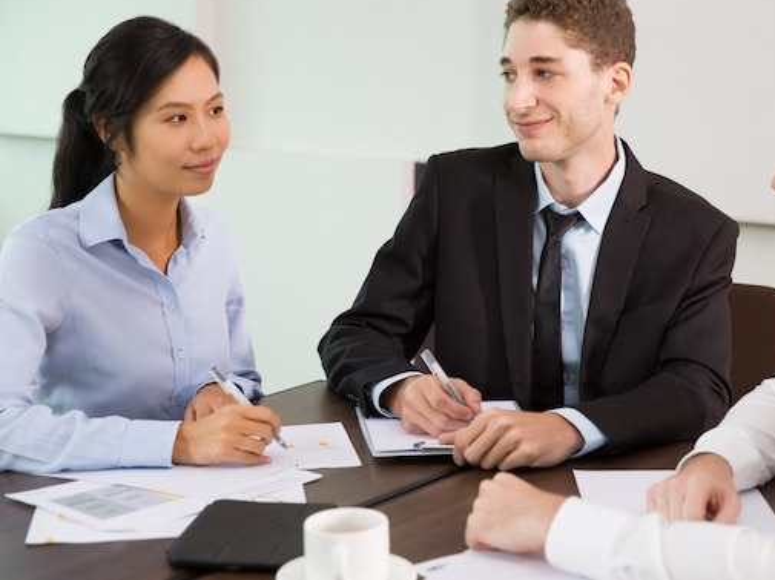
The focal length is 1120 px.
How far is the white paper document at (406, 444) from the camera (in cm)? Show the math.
Edges: (357, 418), (520, 408)
Real size ≈ 25.9 cm
Size in pixels = √((520 − 357)² + (418 − 408)²) = 163 px
Depth = focal length × real size / size in pixels = 1120 × 25.9 / 163 = 178.0 cm
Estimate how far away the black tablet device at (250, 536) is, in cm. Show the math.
Edges: (167, 561), (333, 506)
Real size ≈ 21.1 cm
Size in pixels = √((333 − 167)² + (561 − 506)²) = 175 px
Depth = focal length × real size / size in pixels = 1120 × 21.1 / 175 = 135.0 cm
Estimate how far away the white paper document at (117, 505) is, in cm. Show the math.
Edges: (7, 497), (197, 513)
Real size ≈ 25.3 cm
Size in pixels = √((197 − 7)² + (513 − 497)²) = 191 px
Depth = focal length × real size / size in pixels = 1120 × 25.3 / 191 = 148.4 cm
